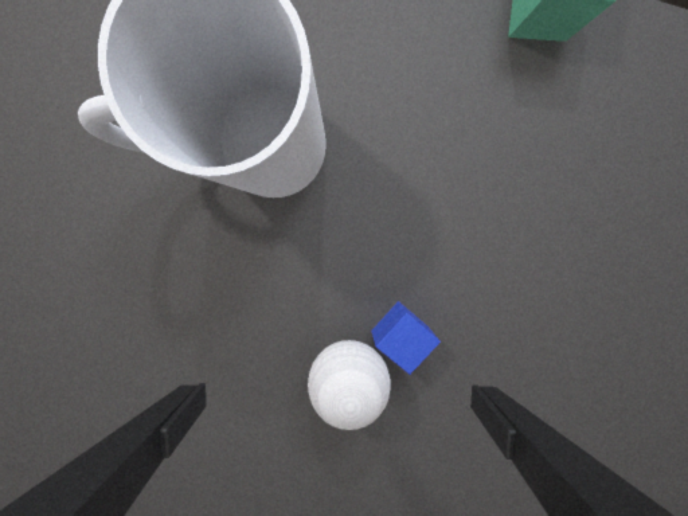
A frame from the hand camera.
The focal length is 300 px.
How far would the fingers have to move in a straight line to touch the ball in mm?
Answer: 79 mm.
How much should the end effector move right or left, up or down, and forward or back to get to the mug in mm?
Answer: Left 76 mm / up 138 mm / forward 90 mm.
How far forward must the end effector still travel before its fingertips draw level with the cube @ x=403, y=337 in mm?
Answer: 92 mm.
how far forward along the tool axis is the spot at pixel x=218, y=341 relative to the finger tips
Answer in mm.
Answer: 123 mm.
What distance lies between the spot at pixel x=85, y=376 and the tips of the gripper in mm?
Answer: 244 mm.
